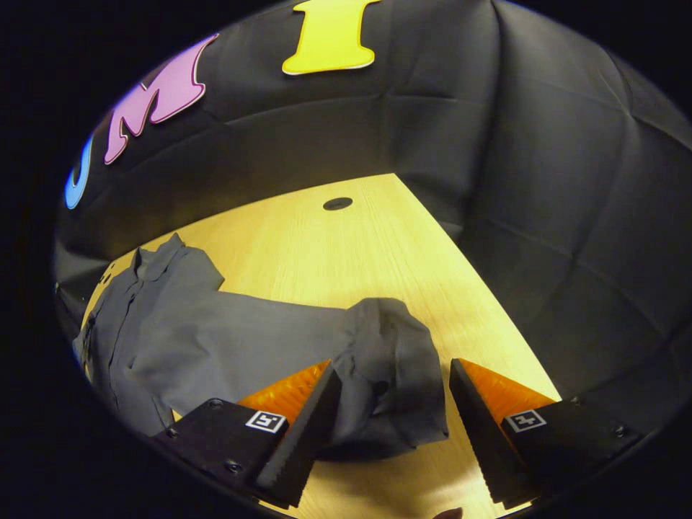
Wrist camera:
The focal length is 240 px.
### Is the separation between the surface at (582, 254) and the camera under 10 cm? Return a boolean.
false

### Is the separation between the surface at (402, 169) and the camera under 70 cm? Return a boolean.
true

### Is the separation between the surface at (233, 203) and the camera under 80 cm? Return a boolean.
true

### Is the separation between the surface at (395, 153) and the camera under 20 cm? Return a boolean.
false

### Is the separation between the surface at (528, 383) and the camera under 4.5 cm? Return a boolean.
false

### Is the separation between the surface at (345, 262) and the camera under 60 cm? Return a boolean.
true

